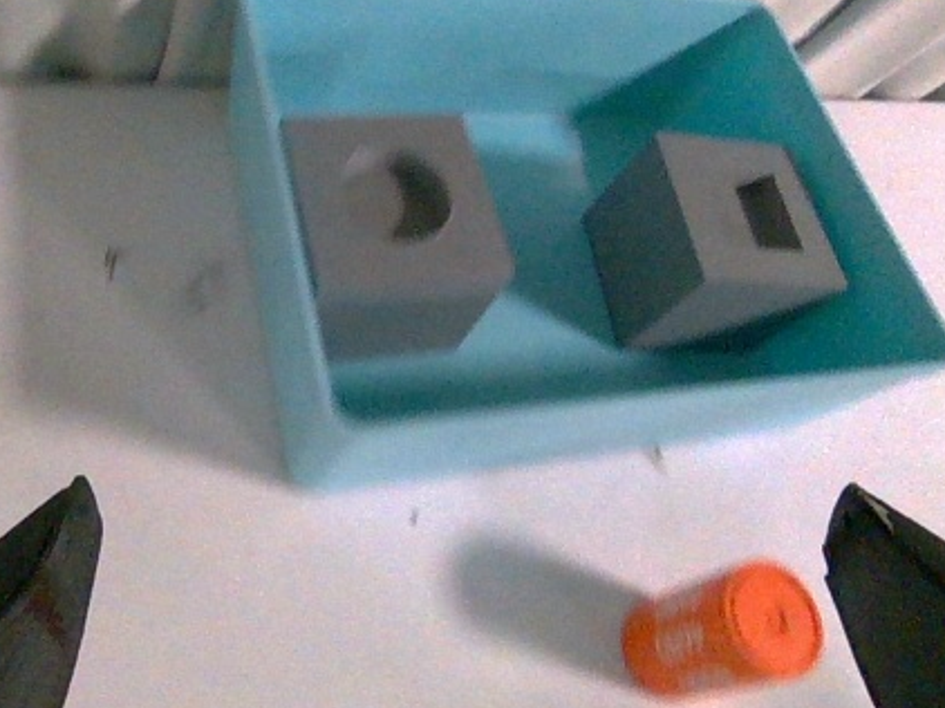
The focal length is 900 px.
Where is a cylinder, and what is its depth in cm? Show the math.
Location: (724, 626)
Opposite edges: (712, 576), (730, 688)
Apparent span = √((730 − 712)² + (688 − 576)²) = 113 px
Actual span ≈ 4.4 cm
Depth = focal length × actual span ÷ apparent span = 900 × 4.4 ÷ 113 = 35.0 cm
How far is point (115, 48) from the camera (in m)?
0.457
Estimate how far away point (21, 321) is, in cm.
40.6
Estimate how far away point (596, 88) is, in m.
0.550
